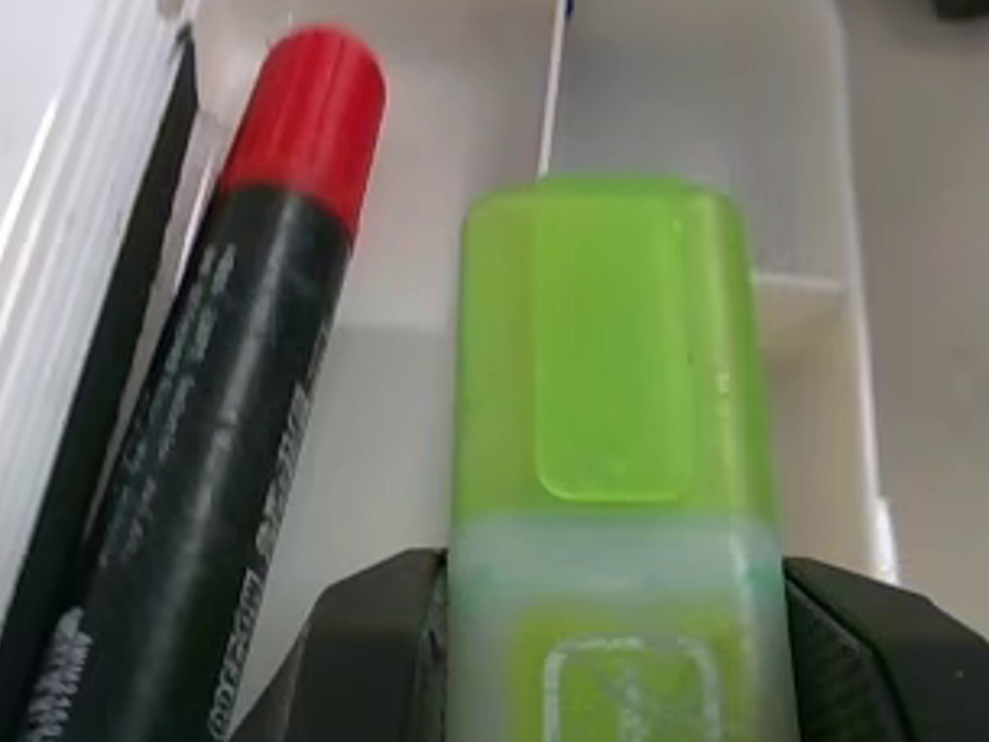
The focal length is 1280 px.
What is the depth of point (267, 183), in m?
0.153
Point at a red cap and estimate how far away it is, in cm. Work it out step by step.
Position in the image: (303, 111)
Edges: (251, 99), (379, 145)
Size in pixels = √((379 − 251)² + (145 − 99)²) = 136 px
Physical size ≈ 1.7 cm
Depth = focal length × physical size / size in pixels = 1280 × 1.7 / 136 = 16.0 cm
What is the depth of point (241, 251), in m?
0.149
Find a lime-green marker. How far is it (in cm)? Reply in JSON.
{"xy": [620, 539], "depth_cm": 8.8}
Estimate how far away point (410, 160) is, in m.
0.175
